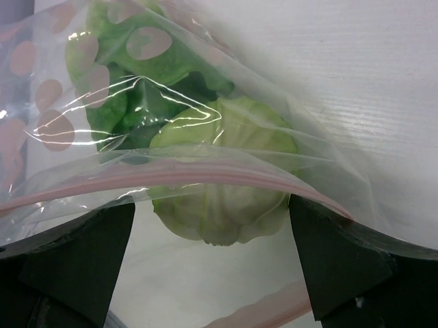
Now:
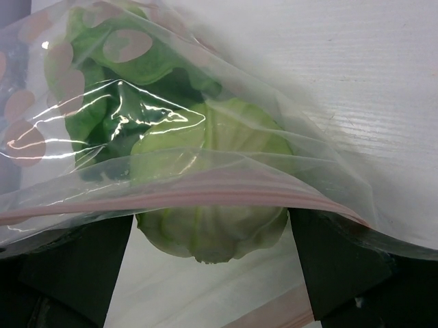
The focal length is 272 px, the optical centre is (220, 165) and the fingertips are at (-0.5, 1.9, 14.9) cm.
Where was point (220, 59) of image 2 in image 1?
[232, 59]
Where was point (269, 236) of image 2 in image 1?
[270, 223]
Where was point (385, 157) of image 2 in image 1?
[368, 146]
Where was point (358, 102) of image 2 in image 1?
[346, 97]
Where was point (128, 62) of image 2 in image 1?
[149, 60]
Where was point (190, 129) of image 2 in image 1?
[203, 125]
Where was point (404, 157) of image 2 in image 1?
[384, 146]
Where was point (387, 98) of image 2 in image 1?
[370, 93]
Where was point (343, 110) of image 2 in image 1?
[332, 104]
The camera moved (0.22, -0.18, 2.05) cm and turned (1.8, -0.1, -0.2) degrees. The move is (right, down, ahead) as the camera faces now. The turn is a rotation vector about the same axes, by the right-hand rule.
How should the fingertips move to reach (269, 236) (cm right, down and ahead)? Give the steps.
Match in image 1: (270, 223)
Lens distortion: small
Corrected for the turn = (270, 223) rotated by (-1.8, 0.1, 0.2) degrees = (271, 232)
Disparity in y = 232 − 236 = -4 px, too small to triangulate
Depth by eye ≈ 13.1 cm
Right of the camera = (x − centre x) × depth / focal length = (269 − 220) × 13.1 / 272 = 2.4 cm
Down from the camera = (y − centre y) × depth / focal length = (236 − 165) × 13.1 / 272 = 3.4 cm
From the fingertips = (right, down, depth) − fingertips = (2.4, 3.4, 13.1) − (-0.5, 1.9, 14.9) = (2.9, 1.5, -1.8) cm
If I closed now, would that point be between the fingertips? maybe
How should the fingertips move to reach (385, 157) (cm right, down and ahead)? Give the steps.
Match in image 1: (368, 146)
Lens distortion: small
Corrected for the turn = (368, 146) rotated by (-1.8, 0.1, 0.2) degrees = (368, 155)
Disparity in x = 368 − 385 = -17 px
Pixels from centre = 368 − 220 = 148 px
Depth = (focal length × move right − pixels from centre × move ahead) / disparity = (272 × 0.22 − 148 × 2.05) / (-17) = (59.84 − 303.4) / (-17) = -243.56 / (-17) = 14.3 cm
Right of the camera = (x − centre x) × depth / focal length = (385 − 220) × 14.3 / 272 = 8.7 cm
Down from the camera = (y − centre y) × depth / focal length = (157 − 165) × 14.3 / 272 = -0.4 cm
From the fingertips = (right, down, depth) − fingertips = (8.7, -0.4, 14.3) − (-0.5, 1.9, 14.9) = (9.2, -2.3, -0.6) cm
If I closed now, would that point be between the fingertips? no
